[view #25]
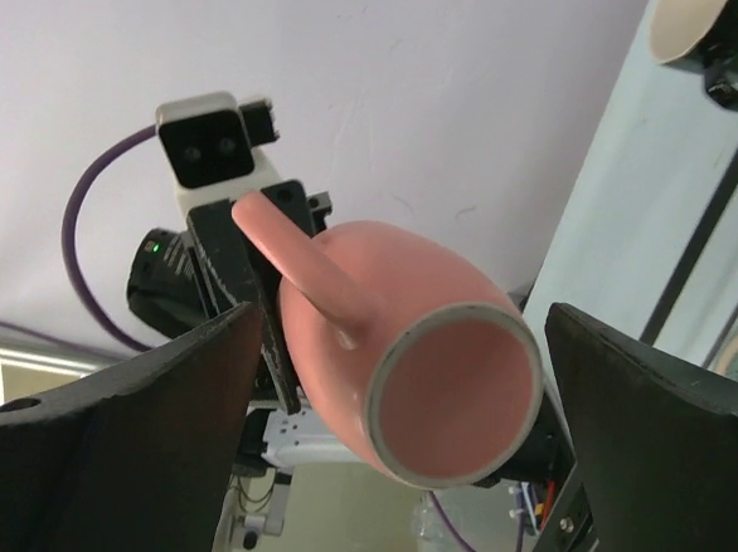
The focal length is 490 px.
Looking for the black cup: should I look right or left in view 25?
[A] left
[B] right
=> [B]
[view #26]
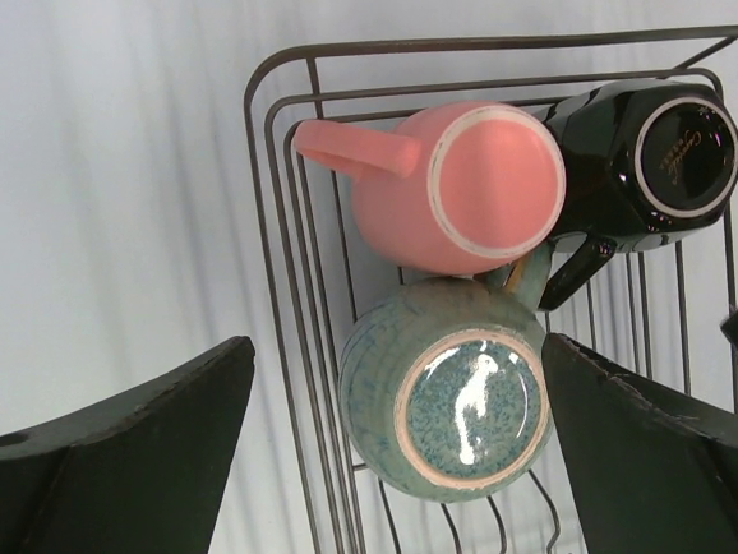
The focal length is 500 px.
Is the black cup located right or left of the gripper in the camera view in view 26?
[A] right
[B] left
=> [A]
